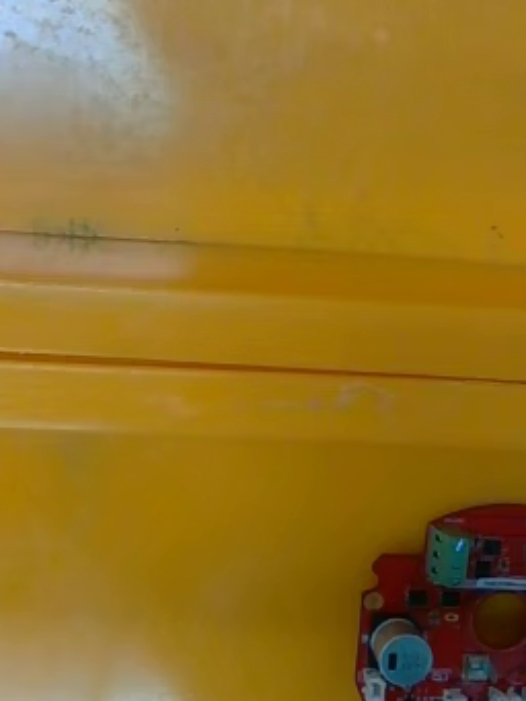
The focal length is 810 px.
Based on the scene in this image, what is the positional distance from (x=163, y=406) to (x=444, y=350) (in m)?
0.060

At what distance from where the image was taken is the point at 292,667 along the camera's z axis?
254mm

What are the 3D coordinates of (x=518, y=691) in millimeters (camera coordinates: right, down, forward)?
(81, 108, 244)

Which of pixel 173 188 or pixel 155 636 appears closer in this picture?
pixel 173 188

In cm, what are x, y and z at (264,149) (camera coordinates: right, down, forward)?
(0.0, -5.3, 22.4)

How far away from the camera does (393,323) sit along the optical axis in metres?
0.169

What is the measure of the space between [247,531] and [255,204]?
9.7 centimetres

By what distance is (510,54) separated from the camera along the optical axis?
0.222 m

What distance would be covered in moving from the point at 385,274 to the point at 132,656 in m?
0.144

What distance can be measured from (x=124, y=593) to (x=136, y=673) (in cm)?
2.9

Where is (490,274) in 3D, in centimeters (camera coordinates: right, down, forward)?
(6.3, -2.1, 22.7)

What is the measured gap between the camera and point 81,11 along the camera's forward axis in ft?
0.712

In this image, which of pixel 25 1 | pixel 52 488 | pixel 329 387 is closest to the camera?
pixel 329 387

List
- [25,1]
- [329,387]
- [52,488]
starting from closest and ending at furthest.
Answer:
[329,387] → [25,1] → [52,488]

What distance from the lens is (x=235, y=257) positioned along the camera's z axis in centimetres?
22.4

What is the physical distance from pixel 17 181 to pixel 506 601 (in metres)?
0.191

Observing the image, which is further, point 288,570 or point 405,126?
point 288,570

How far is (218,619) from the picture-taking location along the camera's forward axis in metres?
0.250

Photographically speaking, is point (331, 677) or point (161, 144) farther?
point (331, 677)

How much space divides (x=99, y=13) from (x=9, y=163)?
0.045 meters

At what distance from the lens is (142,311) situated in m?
0.167

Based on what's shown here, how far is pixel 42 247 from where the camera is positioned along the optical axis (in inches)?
8.73

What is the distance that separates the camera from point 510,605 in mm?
248
